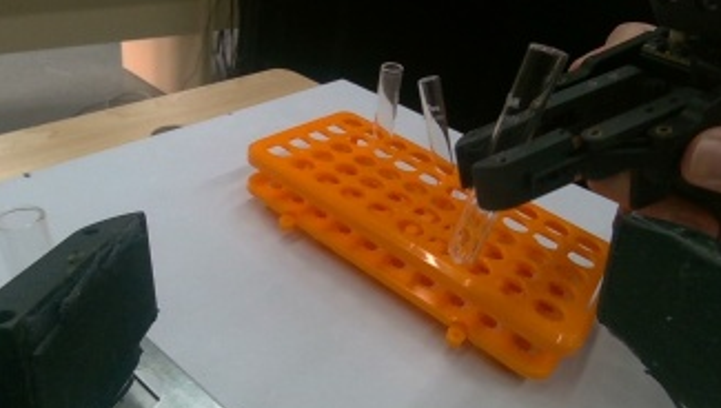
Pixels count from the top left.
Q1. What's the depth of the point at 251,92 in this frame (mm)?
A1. 591

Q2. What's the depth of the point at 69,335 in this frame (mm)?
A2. 63

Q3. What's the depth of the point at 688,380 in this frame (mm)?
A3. 77

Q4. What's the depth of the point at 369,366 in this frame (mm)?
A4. 267

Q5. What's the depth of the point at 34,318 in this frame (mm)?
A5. 57

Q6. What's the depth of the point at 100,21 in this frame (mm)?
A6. 1471

